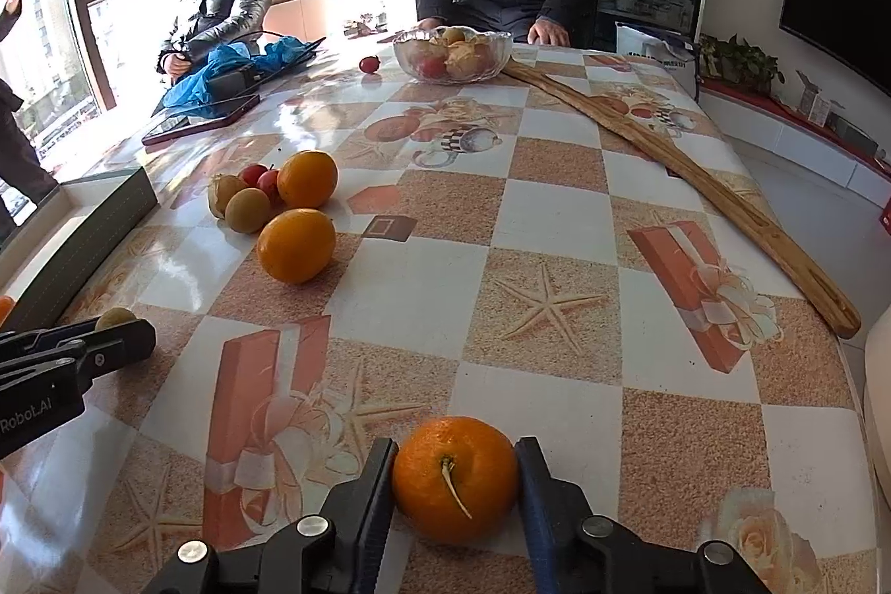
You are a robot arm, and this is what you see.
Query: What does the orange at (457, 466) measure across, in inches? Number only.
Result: 1.3
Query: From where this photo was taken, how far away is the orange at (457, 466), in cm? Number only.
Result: 9.9
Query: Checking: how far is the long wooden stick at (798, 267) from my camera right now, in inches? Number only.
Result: 6.3
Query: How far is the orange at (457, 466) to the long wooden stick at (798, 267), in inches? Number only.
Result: 8.2
